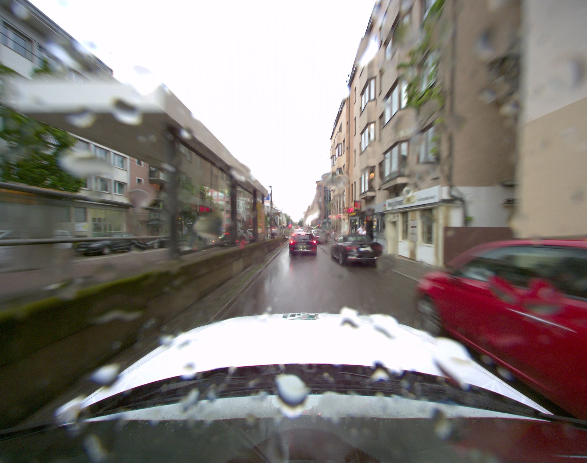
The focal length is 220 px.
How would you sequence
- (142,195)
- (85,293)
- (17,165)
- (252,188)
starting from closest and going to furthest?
1. (85,293)
2. (252,188)
3. (17,165)
4. (142,195)

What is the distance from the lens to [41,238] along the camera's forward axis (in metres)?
1.86

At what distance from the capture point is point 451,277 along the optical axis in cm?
278

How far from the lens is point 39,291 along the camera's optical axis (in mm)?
2008

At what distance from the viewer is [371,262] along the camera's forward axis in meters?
9.37

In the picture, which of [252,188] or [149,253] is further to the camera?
[252,188]

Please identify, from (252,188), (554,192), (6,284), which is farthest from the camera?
(252,188)

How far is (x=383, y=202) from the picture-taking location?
14681 millimetres

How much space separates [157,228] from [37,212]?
1.61 meters

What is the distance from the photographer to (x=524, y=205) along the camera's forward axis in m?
5.45

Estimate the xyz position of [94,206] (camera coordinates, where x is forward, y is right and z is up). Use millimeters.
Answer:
(22812, -21129, 2422)

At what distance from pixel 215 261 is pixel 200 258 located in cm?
65

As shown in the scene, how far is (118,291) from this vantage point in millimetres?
2408

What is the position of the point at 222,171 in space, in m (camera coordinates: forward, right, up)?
(6.34, -2.18, 1.67)

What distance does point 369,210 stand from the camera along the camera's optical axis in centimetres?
1649

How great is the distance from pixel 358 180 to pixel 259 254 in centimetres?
1362

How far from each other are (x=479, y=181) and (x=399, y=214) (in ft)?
13.2

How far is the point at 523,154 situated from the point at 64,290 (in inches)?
347

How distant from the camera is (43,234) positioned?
193cm

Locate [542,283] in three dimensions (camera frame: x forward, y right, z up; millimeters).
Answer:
(1804, 2016, -435)

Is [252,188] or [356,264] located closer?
[356,264]

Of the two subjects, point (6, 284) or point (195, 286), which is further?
point (195, 286)

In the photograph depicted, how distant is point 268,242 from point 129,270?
10530 millimetres
